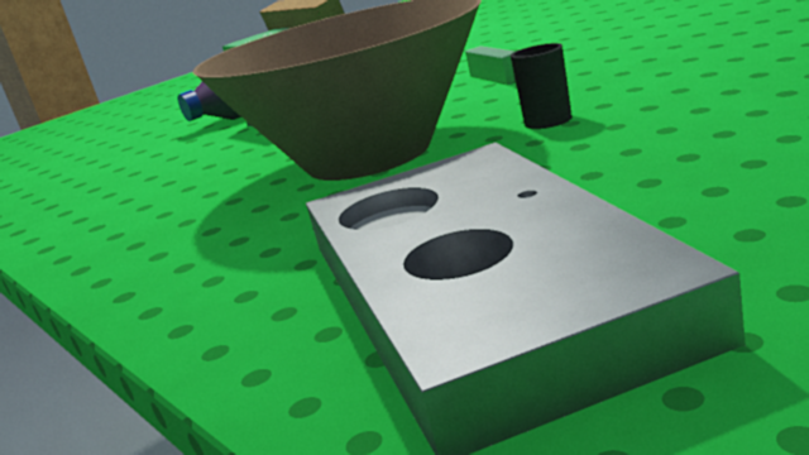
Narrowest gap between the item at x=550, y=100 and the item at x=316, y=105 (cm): 3.2 cm
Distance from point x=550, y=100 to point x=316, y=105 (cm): 16.7 cm
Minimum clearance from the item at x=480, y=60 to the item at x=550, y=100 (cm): 11.6 cm
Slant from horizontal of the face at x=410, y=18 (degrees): 60 deg
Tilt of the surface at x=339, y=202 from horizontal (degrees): 1 deg
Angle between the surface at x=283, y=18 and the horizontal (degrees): 79 deg
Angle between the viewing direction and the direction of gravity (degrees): 68 deg
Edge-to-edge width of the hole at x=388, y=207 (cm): 5.3 cm
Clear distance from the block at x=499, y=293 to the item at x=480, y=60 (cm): 25.3 cm
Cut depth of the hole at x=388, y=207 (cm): 1.1 cm
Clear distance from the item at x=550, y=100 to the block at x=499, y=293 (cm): 10.8 cm
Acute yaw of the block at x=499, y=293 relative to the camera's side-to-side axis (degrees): 73 deg
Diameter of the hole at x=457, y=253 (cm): 4.8 cm
